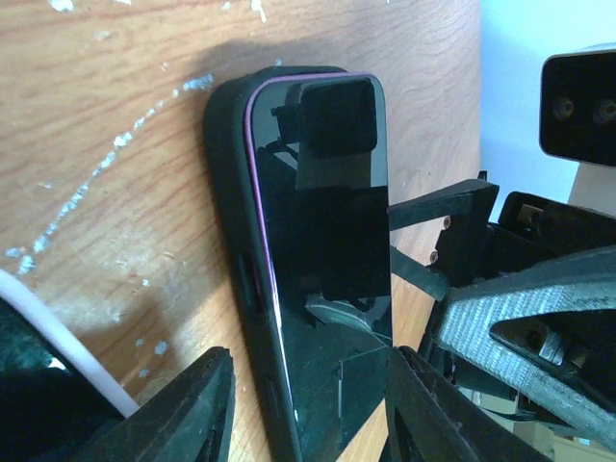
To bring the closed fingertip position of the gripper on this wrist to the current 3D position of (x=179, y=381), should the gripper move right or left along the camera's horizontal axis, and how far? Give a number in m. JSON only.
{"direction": "left", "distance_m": 0.026}

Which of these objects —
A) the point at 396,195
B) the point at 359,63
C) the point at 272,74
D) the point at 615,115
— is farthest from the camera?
the point at 396,195

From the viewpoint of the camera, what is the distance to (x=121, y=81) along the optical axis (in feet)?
0.249

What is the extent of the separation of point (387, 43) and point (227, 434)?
7.58 inches

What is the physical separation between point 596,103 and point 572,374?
0.101 meters

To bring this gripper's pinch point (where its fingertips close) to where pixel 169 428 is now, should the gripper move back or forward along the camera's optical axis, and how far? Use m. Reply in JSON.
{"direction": "back", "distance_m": 0.038}

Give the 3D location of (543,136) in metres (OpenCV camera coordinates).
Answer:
(0.106, -0.043, 0.165)

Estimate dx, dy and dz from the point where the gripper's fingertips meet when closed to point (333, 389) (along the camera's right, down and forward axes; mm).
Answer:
(9, 24, 45)

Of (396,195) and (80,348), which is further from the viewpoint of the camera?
(396,195)

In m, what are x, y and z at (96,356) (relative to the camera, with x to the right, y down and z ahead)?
(-0.043, 0.026, 0.076)

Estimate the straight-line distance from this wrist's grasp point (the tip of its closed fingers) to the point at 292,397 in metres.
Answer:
0.029

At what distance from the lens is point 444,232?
189 millimetres

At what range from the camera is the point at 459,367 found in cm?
35.4

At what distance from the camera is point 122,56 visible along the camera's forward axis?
76mm

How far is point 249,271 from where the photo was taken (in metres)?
0.103

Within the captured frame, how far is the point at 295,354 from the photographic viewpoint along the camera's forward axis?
0.116 m

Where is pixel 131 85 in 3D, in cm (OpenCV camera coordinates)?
(-3.6, -3.1, 7.8)

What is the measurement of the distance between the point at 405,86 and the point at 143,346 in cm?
20.8

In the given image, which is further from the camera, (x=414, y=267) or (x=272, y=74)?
(x=414, y=267)

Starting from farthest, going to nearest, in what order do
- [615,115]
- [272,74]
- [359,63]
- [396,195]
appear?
[396,195], [359,63], [615,115], [272,74]

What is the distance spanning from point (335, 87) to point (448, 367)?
0.323m

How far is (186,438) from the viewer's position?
0.207 feet

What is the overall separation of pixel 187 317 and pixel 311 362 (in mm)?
48

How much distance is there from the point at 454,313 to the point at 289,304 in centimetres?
4.7

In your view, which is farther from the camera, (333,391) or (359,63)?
(359,63)

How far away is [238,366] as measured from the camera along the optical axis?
0.380ft

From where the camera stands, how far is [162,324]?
0.295ft
